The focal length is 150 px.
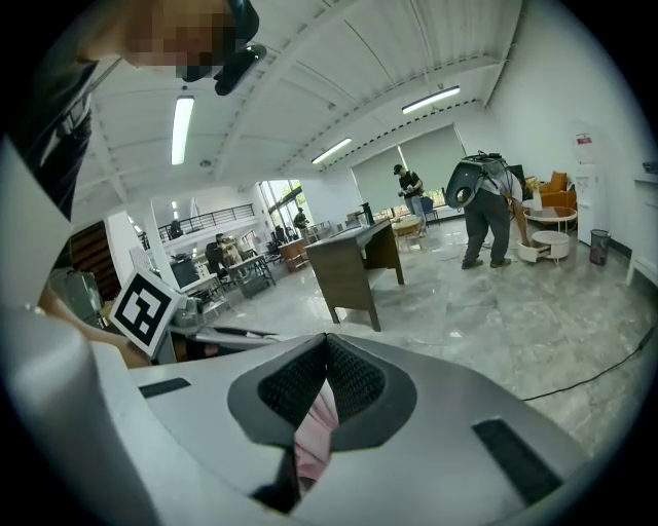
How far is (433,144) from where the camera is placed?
3.367 meters

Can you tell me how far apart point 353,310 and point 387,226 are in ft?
3.047

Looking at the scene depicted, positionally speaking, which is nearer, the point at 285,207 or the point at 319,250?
the point at 319,250

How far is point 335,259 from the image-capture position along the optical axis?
1.120m

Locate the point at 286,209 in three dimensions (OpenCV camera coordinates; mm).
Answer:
(-1619, -1950, 5645)

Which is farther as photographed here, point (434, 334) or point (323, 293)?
point (323, 293)

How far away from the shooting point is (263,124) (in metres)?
2.075

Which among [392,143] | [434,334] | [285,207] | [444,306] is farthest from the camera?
[285,207]

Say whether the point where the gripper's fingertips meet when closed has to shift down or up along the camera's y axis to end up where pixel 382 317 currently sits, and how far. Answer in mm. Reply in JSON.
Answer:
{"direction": "down", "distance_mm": 448}

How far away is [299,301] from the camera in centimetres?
221.3

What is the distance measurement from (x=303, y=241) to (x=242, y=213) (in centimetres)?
327.2

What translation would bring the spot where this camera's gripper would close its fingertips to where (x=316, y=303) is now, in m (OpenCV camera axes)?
(-0.160, 0.512, 1.874)

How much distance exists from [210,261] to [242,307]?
153.1 cm

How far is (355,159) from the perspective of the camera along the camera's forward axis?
15.226ft

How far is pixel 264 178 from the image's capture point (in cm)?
384.3

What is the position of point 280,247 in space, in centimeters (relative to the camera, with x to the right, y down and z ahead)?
(-129.7, -35.2, 402.3)

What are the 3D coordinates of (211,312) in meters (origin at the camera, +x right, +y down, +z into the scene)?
(-2.427, 1.087, 2.678)

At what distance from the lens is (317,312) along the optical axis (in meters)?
1.748

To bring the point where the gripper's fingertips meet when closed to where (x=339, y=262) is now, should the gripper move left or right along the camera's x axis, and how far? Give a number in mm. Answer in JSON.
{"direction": "right", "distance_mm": 85}

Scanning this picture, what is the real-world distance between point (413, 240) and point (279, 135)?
3.549 metres

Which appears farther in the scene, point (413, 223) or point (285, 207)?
point (285, 207)

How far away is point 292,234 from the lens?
5676 mm

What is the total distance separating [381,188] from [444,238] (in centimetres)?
303.8

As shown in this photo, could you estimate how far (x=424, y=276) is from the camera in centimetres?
162.7

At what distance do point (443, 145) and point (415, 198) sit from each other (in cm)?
234.2

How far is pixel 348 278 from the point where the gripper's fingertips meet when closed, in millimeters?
1031

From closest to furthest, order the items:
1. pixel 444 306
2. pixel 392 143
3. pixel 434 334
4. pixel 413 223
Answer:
pixel 434 334 → pixel 444 306 → pixel 413 223 → pixel 392 143
